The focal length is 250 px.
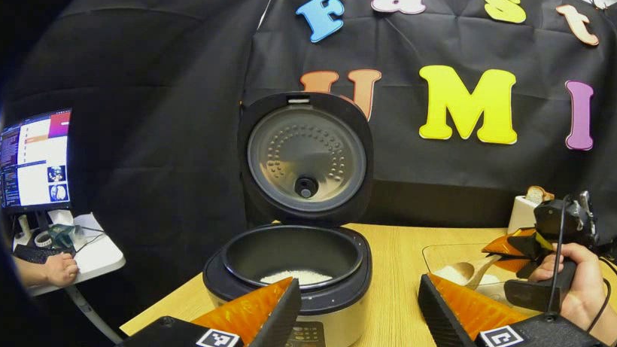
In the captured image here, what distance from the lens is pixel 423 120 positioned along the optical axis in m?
0.681

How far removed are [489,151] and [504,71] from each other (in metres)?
0.322

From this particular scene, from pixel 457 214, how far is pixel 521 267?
1.611ft

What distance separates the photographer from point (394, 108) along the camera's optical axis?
72.6 centimetres

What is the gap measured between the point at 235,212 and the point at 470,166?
917 mm

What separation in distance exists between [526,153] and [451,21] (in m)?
0.596

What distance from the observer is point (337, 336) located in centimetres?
19.6

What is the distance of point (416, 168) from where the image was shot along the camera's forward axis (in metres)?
0.704

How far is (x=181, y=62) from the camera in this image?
28.56 inches

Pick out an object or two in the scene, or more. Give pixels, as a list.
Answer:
- rice cooker [304,299]
- monitor [36,159]
- wooden spoon [466,274]

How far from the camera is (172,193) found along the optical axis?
2.622 feet

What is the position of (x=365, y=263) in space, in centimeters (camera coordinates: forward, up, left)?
(26.8, -12.6, -6.6)

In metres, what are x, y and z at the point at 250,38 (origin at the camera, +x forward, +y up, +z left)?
(0.890, 0.675, 0.296)

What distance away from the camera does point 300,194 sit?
1.214ft

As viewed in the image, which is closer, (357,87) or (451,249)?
(451,249)

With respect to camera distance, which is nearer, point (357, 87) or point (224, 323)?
point (224, 323)

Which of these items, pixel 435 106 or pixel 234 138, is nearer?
pixel 435 106

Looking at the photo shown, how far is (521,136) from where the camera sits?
0.518 meters
